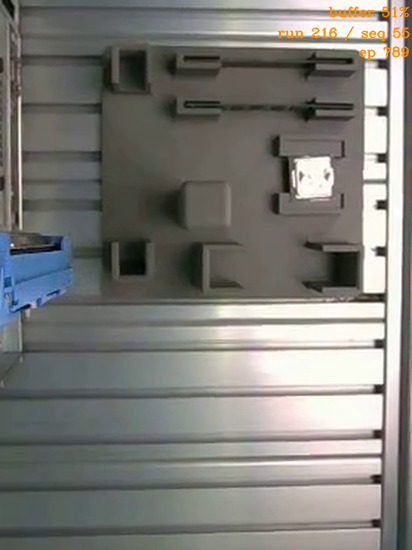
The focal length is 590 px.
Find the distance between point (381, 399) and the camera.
Somewhere near 525 millimetres.
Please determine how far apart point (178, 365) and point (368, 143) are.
Somewhere around 247 millimetres.
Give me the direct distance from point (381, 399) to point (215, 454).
Approximately 151 millimetres.
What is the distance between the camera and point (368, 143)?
It's 500 millimetres away.
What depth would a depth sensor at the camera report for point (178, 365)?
Maybe 501 millimetres.
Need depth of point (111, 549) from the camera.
Depth: 509 millimetres.
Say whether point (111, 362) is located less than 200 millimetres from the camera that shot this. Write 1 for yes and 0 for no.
0
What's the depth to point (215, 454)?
The depth is 512 millimetres.
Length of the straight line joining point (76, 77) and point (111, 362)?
Looks like 239 millimetres.
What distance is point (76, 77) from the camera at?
Looks like 468 millimetres.
